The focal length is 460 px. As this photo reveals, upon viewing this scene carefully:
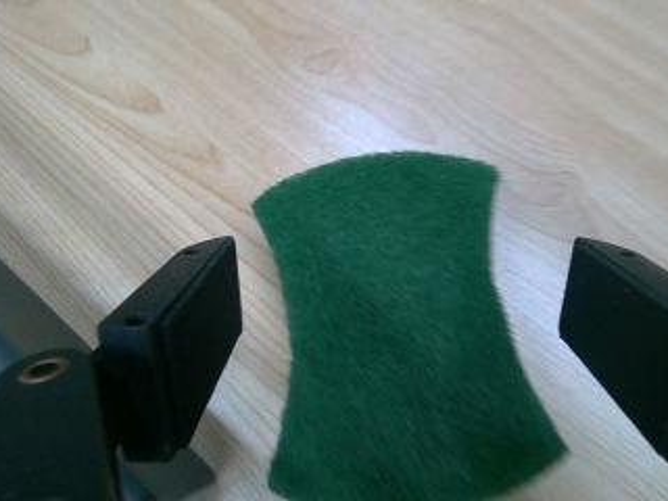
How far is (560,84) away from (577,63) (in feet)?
0.039

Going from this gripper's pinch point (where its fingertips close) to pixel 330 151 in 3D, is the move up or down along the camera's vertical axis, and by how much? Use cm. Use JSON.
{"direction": "up", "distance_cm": 4.4}

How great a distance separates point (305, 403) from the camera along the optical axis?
0.124 metres

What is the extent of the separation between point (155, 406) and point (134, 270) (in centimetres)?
11.2

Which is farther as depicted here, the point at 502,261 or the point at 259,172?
the point at 259,172

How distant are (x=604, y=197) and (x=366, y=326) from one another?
9.8 cm

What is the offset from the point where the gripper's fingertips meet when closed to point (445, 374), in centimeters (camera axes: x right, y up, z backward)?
(1.3, -2.7, -0.7)

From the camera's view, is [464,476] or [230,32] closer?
[464,476]

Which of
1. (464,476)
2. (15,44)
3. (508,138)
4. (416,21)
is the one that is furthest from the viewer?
(15,44)

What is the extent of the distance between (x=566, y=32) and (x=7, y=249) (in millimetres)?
234

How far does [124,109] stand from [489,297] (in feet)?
0.536

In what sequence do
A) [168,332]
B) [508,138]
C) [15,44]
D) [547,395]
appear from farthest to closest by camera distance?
1. [15,44]
2. [508,138]
3. [547,395]
4. [168,332]

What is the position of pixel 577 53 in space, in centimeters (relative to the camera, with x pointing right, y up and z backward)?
(9.5, 7.7, -17.0)

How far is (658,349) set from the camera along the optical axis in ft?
0.228

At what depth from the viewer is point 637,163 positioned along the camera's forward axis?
15.4 centimetres

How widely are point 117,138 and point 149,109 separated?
17 mm

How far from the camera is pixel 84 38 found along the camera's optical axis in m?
0.208

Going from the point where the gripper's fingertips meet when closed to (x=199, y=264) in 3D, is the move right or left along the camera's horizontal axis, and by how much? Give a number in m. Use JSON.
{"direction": "left", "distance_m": 0.042}

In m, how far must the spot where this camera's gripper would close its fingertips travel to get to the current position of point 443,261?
0.025

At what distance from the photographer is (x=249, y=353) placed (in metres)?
0.156

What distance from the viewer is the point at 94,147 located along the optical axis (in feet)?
0.622

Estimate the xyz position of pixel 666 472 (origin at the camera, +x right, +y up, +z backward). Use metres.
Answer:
(0.099, -0.066, -0.127)

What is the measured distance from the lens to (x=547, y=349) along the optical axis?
0.142m

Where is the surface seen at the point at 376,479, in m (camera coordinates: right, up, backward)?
(0.011, -0.058, -0.114)

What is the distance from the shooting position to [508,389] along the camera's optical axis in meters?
0.117

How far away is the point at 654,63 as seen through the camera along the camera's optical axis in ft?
0.539

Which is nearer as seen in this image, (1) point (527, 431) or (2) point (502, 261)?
(1) point (527, 431)
